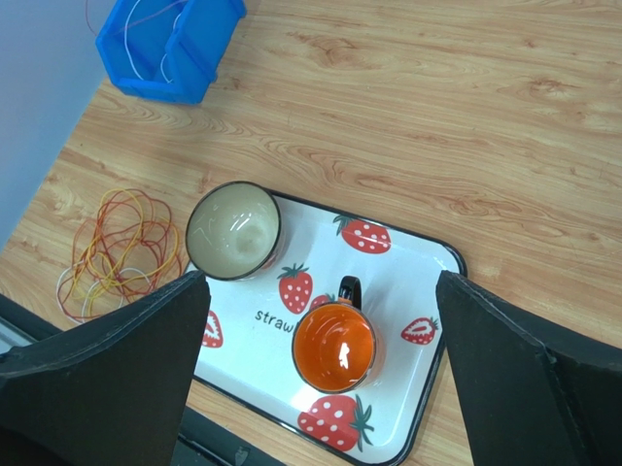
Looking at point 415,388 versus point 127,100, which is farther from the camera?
point 127,100

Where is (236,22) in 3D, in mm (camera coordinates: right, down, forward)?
(-130, -370, 733)

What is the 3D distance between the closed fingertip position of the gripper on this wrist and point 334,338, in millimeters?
358

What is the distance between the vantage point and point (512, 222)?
49.0 centimetres

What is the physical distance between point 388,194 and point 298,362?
248 millimetres

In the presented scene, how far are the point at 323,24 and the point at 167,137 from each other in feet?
1.04

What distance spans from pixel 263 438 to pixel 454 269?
0.30 meters

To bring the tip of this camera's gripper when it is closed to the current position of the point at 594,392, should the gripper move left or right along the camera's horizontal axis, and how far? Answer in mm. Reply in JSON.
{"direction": "right", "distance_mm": 38}

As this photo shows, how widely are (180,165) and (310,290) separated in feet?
1.01

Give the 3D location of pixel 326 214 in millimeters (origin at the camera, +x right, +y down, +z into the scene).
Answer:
(21, -25, 558)

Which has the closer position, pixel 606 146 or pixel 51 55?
pixel 606 146

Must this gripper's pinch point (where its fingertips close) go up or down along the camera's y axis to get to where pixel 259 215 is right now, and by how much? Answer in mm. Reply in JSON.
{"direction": "up", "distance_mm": 41}

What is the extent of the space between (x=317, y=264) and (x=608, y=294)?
33.1 cm

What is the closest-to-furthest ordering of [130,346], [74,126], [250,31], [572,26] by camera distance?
[130,346]
[572,26]
[250,31]
[74,126]

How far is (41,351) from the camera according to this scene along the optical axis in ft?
0.26

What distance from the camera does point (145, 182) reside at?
68.3cm

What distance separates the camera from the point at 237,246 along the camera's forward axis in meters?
0.57

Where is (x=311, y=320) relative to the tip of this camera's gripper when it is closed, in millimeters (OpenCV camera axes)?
(-3, 77, 296)

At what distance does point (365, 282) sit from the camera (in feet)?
1.70

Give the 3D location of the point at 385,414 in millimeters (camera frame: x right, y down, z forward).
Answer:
(83, 202, 465)

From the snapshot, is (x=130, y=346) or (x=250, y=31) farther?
(x=250, y=31)

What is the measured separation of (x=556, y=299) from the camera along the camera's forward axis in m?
0.45

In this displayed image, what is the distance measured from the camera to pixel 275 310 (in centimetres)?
54.4

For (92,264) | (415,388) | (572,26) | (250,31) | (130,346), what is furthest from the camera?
(250,31)

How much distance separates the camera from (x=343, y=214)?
0.55 metres

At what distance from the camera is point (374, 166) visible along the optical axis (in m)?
0.57

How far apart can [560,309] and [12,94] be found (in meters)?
0.90
